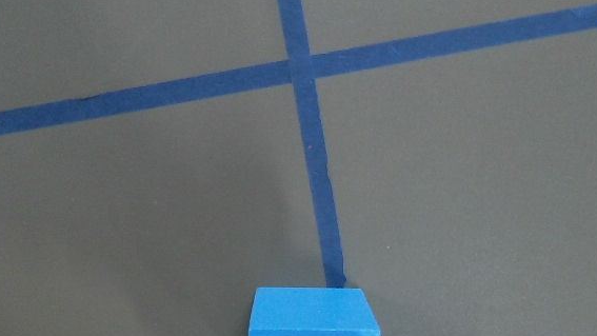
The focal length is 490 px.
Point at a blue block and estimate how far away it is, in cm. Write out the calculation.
Pixel: (304, 329)
Edge pixels: (249, 331), (379, 331)
Span in the image = 379 − 249 = 130 px
Actual span ≈ 4.7 cm
Depth = focal length × actual span / span in the image = 490 × 4.7 / 130 = 17.7 cm
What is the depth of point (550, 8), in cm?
21.1
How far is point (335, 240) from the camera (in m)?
0.228
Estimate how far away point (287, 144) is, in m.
0.219
